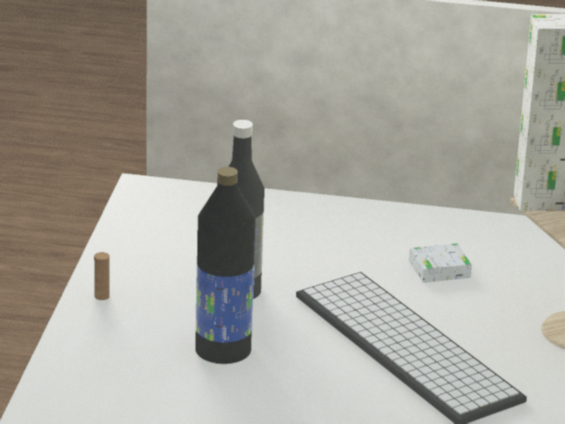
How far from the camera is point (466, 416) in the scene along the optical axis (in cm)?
316.3

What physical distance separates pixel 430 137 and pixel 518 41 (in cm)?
25.7

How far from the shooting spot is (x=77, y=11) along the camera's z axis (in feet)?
22.167

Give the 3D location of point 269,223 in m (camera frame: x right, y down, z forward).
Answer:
(-0.022, 0.021, 3.693)

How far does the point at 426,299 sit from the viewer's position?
137.28 inches

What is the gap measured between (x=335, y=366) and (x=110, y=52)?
3.322m

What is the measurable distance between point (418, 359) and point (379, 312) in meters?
0.146

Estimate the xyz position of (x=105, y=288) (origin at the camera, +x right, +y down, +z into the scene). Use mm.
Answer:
(-285, 123, 3438)

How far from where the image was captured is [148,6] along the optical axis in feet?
12.993

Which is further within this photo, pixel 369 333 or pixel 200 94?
pixel 200 94

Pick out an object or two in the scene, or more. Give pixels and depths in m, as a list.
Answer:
- box (440, 262): 3.540 m
- bottle (224, 273): 3.215 m

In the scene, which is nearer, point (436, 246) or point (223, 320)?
point (223, 320)

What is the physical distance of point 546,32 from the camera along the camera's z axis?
3.152 meters

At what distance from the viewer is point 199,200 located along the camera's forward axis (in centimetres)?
376.1

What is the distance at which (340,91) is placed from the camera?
3.980 meters

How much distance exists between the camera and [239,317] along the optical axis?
10.697ft

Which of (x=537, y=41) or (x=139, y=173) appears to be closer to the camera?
(x=537, y=41)

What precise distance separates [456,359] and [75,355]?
58.8cm
